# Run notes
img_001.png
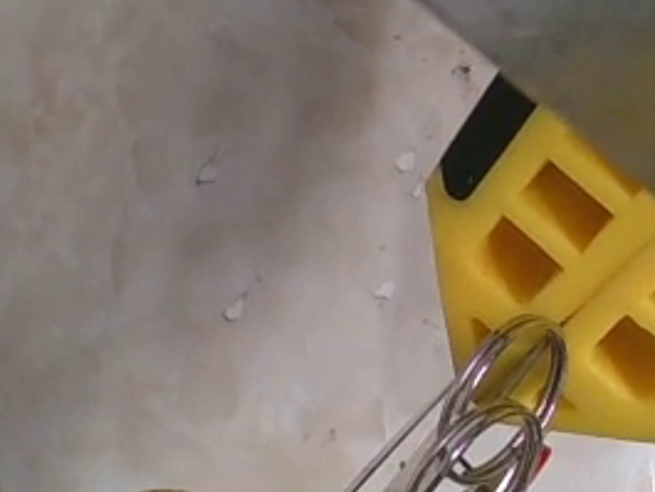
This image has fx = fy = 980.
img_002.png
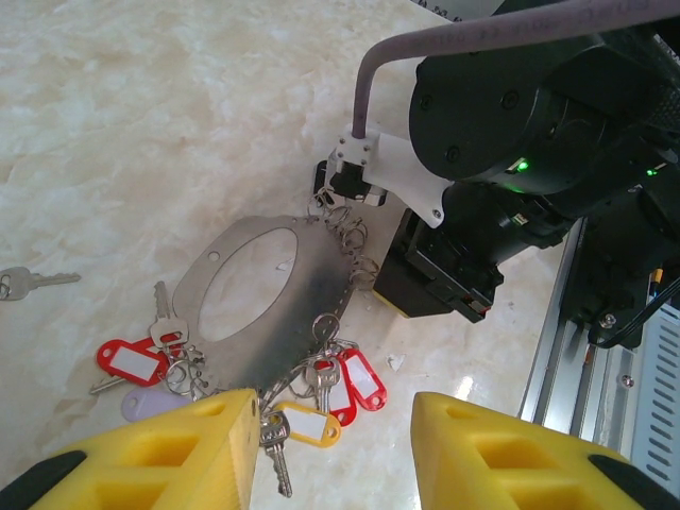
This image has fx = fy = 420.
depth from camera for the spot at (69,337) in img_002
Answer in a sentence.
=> The depth of the spot at (69,337) in img_002 is 28.5cm.
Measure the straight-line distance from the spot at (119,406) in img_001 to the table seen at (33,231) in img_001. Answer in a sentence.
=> A string stretched from the spot at (119,406) in img_001 to the table seen at (33,231) in img_001 would measure 7.3cm.
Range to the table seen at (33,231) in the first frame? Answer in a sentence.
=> The estimated depth of the table seen at (33,231) in the first frame from the camera is 36.2cm.
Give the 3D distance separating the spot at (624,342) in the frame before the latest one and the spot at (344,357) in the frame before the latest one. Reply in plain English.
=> Straight-line distance, the spot at (624,342) in the frame before the latest one to the spot at (344,357) in the frame before the latest one: 22.6cm.
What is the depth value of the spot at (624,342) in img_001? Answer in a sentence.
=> In camera coordinates, the spot at (624,342) in img_001 has a depth of 12.8cm.
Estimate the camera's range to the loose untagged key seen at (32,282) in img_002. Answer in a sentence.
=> Looking through the camera, the loose untagged key seen at (32,282) in img_002 is about 29.8cm away.
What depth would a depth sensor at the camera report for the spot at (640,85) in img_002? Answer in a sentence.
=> In camera coordinates, the spot at (640,85) in img_002 has a depth of 14.0cm.
